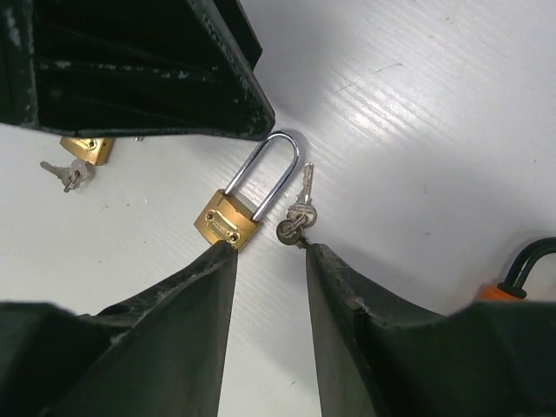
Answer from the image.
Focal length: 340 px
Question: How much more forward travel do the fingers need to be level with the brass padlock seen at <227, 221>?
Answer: I'd say 3.0 cm.

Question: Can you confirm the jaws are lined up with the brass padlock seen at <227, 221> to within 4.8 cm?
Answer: Yes

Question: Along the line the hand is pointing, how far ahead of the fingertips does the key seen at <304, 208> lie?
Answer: Something like 3.3 cm.

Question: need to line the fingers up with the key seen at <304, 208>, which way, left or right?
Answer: Right, I think.

